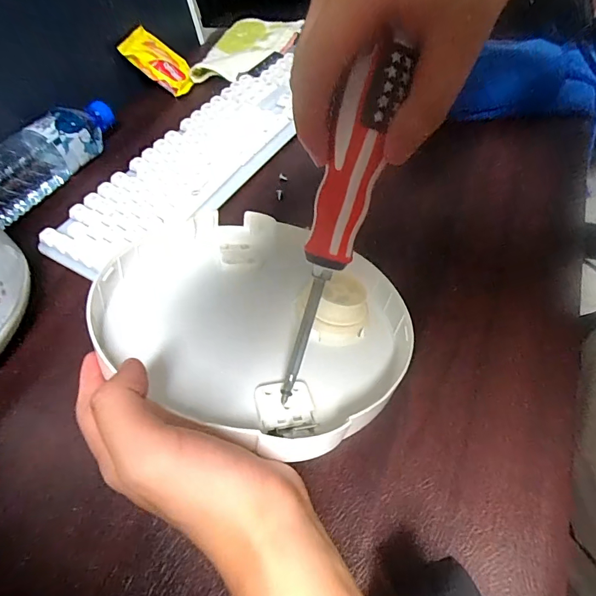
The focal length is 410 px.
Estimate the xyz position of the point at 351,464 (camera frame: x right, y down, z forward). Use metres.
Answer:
(0.033, 0.104, 0.254)

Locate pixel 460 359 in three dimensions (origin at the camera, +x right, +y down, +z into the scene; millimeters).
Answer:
(115, 43, 286)

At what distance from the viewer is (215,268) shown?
1.063ft

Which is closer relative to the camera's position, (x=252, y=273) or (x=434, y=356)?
(x=434, y=356)

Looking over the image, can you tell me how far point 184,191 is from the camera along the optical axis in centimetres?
41.4

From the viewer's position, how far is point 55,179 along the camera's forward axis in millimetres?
484

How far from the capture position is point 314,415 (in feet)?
0.753

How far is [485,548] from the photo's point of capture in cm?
22.1

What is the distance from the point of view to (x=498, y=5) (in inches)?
6.50

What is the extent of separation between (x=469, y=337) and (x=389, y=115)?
17.9 cm

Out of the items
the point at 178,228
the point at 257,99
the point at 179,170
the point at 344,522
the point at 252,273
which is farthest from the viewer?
the point at 257,99

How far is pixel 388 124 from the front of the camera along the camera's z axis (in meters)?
0.176

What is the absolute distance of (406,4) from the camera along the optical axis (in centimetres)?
15.9

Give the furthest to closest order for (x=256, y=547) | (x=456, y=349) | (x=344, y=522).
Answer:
(x=456, y=349), (x=344, y=522), (x=256, y=547)

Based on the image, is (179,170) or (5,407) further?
(179,170)

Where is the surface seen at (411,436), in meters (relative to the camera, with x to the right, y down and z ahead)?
(0.073, 0.089, 0.262)

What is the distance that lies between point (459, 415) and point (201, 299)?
19.4 cm

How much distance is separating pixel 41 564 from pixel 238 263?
0.235 m

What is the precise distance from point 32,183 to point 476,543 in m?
0.548

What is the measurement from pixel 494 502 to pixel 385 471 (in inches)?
2.46

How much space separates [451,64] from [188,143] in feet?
1.166

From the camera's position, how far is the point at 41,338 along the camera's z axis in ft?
1.177
